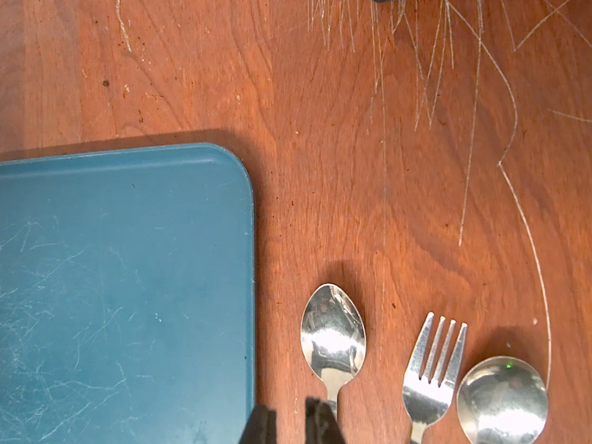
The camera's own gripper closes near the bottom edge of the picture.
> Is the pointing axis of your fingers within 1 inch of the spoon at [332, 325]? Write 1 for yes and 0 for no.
0
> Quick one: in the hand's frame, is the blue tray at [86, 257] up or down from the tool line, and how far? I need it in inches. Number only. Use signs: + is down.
2.1
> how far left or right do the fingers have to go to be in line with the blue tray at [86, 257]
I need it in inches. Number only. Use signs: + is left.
5.8
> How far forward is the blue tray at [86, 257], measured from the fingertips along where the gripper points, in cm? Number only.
15.6
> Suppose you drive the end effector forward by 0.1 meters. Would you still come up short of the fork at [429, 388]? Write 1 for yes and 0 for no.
0
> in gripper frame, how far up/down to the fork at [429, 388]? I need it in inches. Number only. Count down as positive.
2.7
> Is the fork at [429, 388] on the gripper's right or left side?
right
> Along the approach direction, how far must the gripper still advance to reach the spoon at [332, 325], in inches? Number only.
3.5
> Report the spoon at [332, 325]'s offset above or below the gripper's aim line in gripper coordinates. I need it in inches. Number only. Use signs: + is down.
1.8
